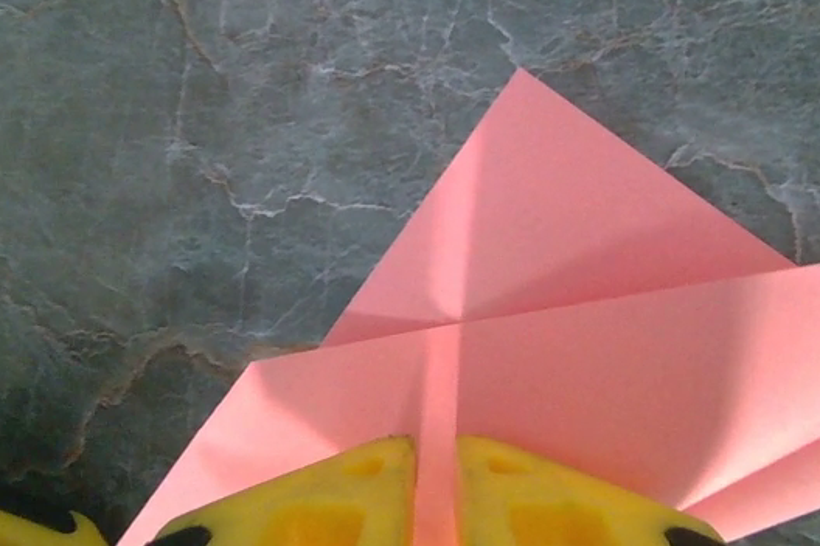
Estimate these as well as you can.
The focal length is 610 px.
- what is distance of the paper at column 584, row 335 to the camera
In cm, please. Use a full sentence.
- The distance from the camera to the paper at column 584, row 335 is 8.8 cm.
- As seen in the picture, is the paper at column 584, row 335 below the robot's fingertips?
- No.
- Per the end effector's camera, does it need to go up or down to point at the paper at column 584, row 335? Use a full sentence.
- Going by the hand-eye camera, the hand must shift toward the paper at column 584, row 335 up.
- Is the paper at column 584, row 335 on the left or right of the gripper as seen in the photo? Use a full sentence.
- With the gripper as reference, the paper at column 584, row 335 sits to the right.
